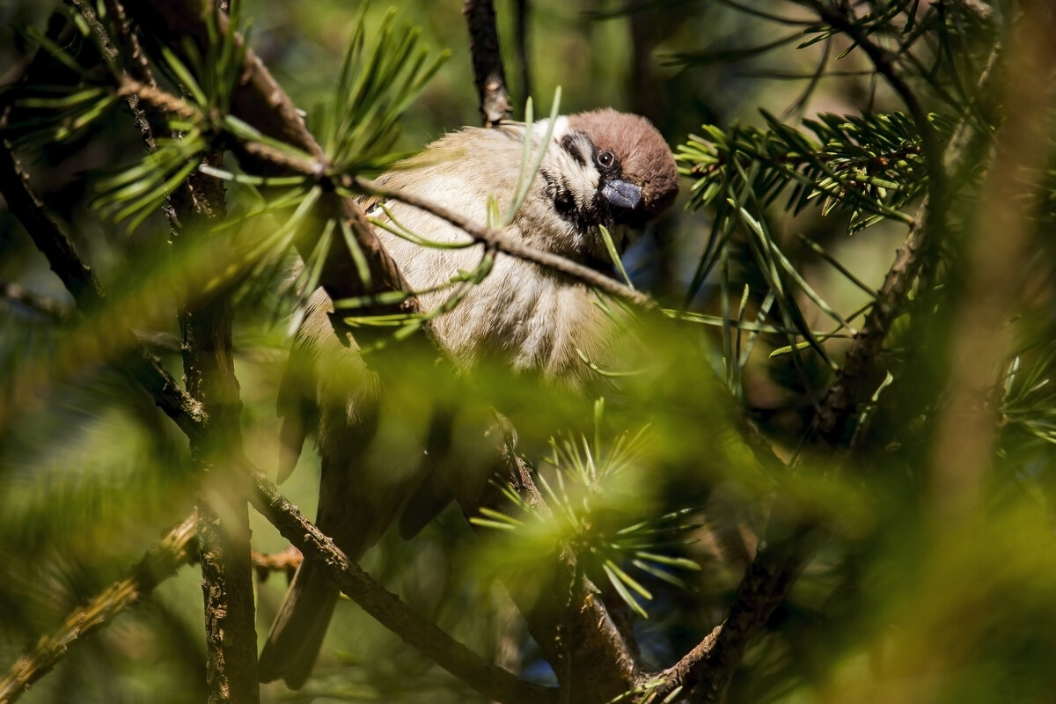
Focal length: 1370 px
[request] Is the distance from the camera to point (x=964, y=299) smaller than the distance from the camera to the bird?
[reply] yes
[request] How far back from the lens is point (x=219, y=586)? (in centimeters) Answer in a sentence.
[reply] It's roughly 20.3 centimetres from the lens.
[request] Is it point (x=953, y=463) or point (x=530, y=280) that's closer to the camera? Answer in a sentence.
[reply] I'd say point (x=953, y=463).
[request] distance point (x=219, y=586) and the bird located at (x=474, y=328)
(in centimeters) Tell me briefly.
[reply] Roughly 6.7 centimetres.
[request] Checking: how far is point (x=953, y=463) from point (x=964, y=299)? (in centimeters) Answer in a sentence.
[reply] It's about 1.9 centimetres.
